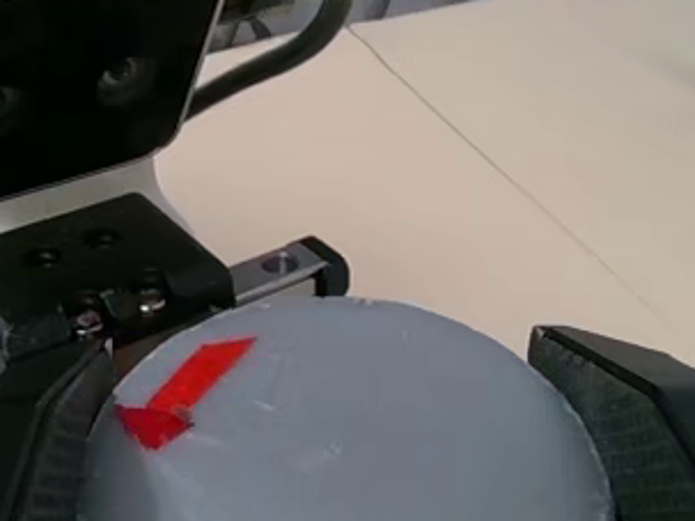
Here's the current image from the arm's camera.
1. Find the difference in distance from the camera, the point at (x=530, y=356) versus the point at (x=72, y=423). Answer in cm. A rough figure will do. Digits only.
3
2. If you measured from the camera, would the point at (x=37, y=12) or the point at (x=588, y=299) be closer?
point at (x=37, y=12)
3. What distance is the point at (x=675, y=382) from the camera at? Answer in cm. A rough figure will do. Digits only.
8
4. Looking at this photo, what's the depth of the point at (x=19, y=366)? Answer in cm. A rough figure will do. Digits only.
8
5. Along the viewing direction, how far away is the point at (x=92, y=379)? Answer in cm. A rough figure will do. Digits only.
9
